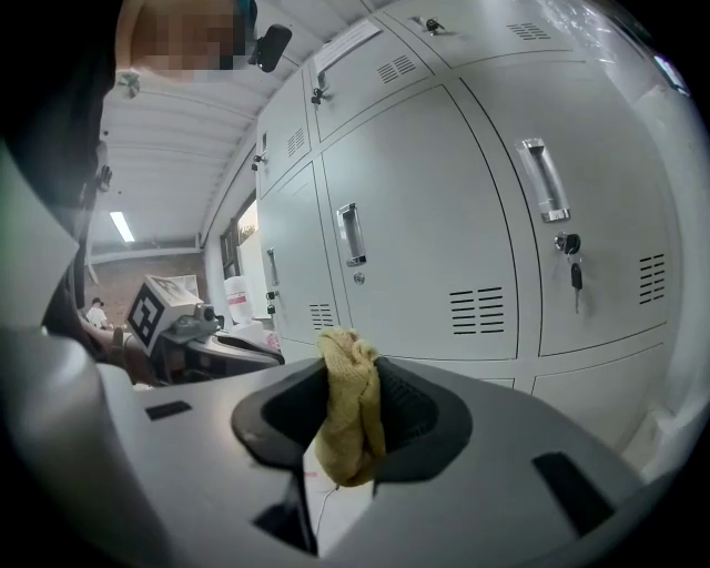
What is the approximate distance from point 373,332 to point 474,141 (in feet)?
1.089

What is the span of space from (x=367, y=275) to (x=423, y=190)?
0.515 feet

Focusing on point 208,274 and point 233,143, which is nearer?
point 233,143

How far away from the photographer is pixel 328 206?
1.020 ft

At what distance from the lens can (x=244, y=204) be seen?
2.346 m

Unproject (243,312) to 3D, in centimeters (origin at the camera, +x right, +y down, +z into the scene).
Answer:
(-107.7, 31.7, 142.2)

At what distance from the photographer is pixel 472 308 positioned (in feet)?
0.631

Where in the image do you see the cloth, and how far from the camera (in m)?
(350, 427), 0.085 m

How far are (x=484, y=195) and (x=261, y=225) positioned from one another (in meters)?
0.566

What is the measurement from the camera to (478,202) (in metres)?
0.172

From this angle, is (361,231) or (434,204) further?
(361,231)

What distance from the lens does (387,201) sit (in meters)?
0.242

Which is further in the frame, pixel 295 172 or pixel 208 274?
pixel 208 274

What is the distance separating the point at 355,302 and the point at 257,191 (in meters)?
0.510

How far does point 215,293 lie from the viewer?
3.142 m

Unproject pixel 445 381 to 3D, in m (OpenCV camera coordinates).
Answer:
(0.043, 0.049, 0.067)

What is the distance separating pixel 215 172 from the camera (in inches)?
68.22

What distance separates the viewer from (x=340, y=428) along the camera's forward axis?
0.085m
